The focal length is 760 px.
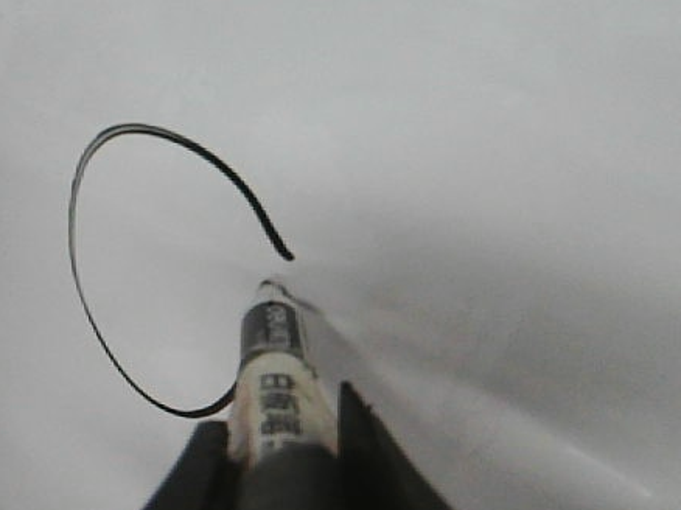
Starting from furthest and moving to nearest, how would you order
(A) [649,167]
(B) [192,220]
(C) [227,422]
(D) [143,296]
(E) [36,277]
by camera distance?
(E) [36,277] → (D) [143,296] → (B) [192,220] → (A) [649,167] → (C) [227,422]

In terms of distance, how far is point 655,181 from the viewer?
0.136m

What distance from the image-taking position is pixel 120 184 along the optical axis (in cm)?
21.9

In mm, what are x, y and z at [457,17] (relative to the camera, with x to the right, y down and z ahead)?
(21, -43, 143)

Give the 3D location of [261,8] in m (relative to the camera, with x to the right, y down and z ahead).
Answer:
(-0.017, -0.053, 0.166)

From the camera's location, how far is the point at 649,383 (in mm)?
151

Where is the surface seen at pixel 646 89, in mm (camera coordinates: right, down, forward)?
(50, -27, 131)

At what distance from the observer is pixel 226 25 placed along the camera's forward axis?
17.4cm

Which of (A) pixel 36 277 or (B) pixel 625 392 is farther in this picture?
(A) pixel 36 277

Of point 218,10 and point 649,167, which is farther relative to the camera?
point 218,10

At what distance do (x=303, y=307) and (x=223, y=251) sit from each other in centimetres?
2.8

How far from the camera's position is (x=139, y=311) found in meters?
0.240

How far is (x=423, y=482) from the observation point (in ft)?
0.294

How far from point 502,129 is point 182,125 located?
0.282ft

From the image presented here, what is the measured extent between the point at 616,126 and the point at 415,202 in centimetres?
4.3

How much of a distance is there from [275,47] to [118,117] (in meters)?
0.062

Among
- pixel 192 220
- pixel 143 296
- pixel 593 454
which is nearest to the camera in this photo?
pixel 593 454

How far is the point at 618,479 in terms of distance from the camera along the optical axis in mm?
163

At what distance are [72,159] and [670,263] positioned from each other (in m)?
0.167

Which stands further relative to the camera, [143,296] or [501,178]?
[143,296]

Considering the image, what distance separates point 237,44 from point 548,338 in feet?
0.306

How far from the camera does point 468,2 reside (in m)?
0.141

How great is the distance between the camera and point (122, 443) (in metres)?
0.281
